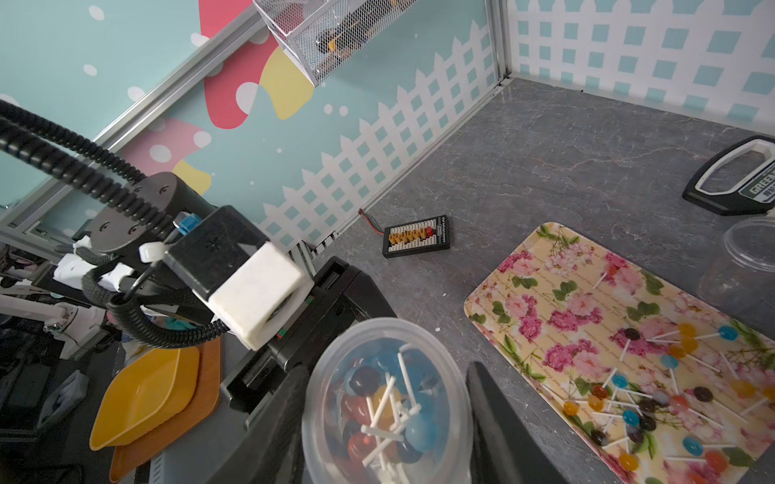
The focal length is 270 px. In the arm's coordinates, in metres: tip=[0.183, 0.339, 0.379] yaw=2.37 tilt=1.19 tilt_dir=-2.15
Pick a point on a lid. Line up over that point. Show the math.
Lid: at (386, 402)
Where the gripper would land: (383, 389)
Gap right in the image ≈ 0.003 m
Gap up in the image ≈ -0.005 m
Image right, in the arm's axes = (cos(yaw), sin(yaw)) = (cos(2.37), sin(2.37)) = (-0.717, 0.697)
Image up, in the arm's axes = (-sin(yaw), cos(yaw)) = (-0.697, -0.717)
Move = gap right × image right + gap up × image up = 0.003 × (-0.717, 0.697) + (-0.005) × (-0.697, -0.717) = (0.001, 0.006) m
New position = tip + move = (0.183, 0.339) + (0.001, 0.006) = (0.184, 0.345) m
Length of the move = √(0.001² + 0.006²) = 0.006 m
Lined up before the move (within 0.02 m)? 0.006 < 0.02, so yes
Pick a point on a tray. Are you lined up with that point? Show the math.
Tray: at (545, 285)
Where the gripper would land: (383, 389)
Gap right in the image ≈ 0.117 m
Gap up in the image ≈ 0.193 m
Image right, in the arm's axes = (cos(yaw), sin(yaw)) = (cos(2.37), sin(2.37)) = (-0.717, 0.697)
Image up, in the arm's axes = (-sin(yaw), cos(yaw)) = (-0.697, -0.717)
Move = gap right × image right + gap up × image up = 0.117 × (-0.717, 0.697) + 0.193 × (-0.697, -0.717) = (-0.218, -0.057) m
New position = tip + move = (0.183, 0.339) + (-0.218, -0.057) = (-0.035, 0.282) m
Length of the move = √((-0.218)² + (-0.057)²) = 0.225 m
Lined up (within 0.02 m)? 0.225 ≥ 0.02, so no
